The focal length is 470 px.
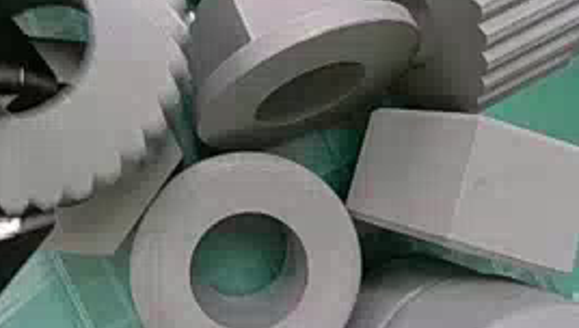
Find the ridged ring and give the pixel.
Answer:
(122,26)

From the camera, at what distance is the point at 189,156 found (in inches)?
8.77

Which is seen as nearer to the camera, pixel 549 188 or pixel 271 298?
pixel 549 188

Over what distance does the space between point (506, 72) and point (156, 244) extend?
0.147 metres

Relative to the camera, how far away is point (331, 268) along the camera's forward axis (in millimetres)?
201

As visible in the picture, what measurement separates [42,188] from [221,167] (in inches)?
2.91

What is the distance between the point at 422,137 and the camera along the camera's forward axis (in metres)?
0.188

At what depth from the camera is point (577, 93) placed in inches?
9.30

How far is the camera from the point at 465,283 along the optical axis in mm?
198

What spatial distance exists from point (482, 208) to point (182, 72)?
116 millimetres

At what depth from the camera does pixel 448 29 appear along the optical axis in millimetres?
173

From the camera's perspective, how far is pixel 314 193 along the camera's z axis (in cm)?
19.8

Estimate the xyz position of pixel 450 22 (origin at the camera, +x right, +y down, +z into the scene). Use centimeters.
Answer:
(5.7, -5.1, 17.1)

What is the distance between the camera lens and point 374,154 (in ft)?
0.669

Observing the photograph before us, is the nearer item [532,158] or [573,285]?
[532,158]

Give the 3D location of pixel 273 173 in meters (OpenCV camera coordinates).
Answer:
(-0.007, 0.004, 0.195)

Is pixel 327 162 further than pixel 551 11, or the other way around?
pixel 327 162

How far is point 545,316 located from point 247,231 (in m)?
0.137
